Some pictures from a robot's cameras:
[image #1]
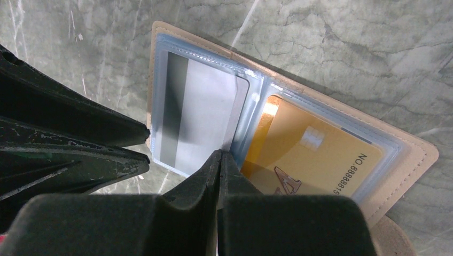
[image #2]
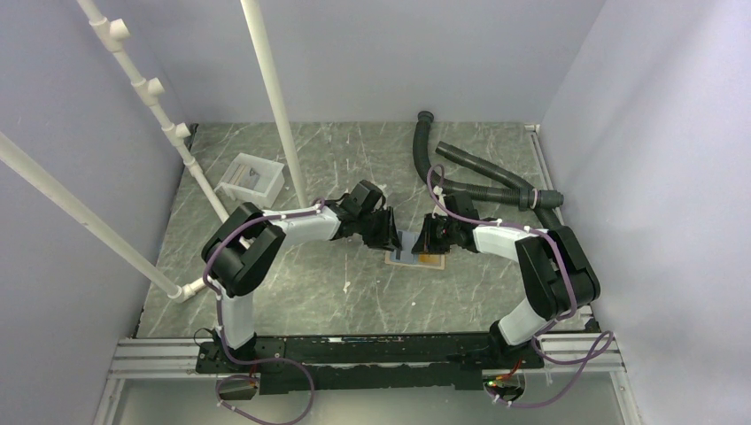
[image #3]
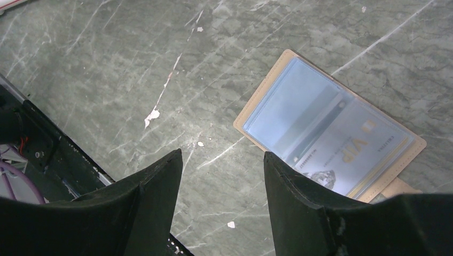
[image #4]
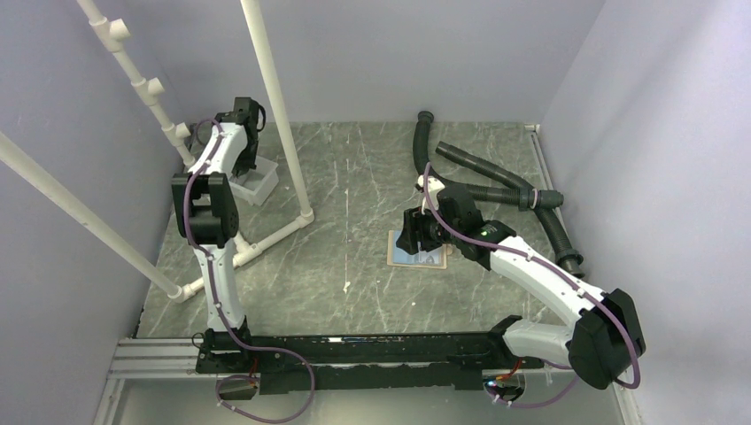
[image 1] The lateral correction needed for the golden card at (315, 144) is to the right.
